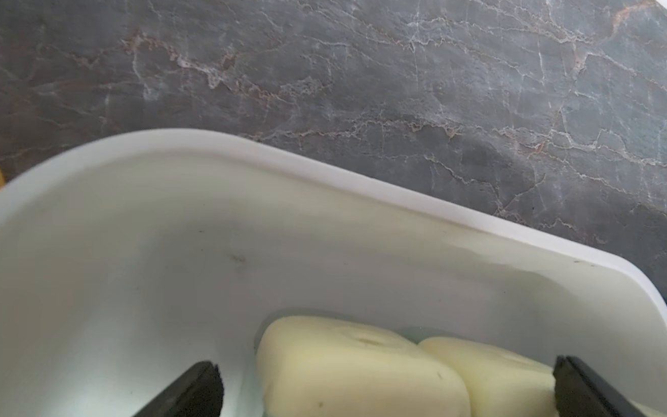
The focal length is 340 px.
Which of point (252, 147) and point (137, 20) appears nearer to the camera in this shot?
point (252, 147)

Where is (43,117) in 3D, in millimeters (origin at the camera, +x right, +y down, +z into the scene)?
(-106, -32, 143)

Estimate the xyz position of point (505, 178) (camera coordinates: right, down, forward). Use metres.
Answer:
(0.106, -0.017, 0.194)

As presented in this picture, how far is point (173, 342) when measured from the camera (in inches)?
5.59

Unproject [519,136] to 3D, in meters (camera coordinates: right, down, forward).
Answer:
(0.120, -0.043, 0.202)

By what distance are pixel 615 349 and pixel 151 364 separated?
0.663ft

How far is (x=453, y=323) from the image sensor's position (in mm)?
170

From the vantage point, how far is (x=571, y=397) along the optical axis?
84 millimetres

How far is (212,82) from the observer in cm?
16.0

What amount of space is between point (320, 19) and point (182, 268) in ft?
0.423

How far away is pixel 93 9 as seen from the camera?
0.152m

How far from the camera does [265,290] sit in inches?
5.97

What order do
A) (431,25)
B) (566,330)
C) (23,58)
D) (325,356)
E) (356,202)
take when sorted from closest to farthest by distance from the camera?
(325,356), (356,202), (23,58), (566,330), (431,25)

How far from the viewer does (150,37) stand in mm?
156

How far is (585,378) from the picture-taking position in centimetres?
7.8

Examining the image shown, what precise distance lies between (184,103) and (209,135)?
0.245 feet

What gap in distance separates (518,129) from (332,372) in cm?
19.0

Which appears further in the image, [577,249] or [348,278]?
[348,278]

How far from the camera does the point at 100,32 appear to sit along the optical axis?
0.151 meters

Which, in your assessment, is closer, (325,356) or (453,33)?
(325,356)

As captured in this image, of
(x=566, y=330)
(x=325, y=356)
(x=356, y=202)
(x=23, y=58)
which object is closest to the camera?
(x=325, y=356)

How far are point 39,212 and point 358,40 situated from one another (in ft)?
0.491

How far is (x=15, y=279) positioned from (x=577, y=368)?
0.458 ft
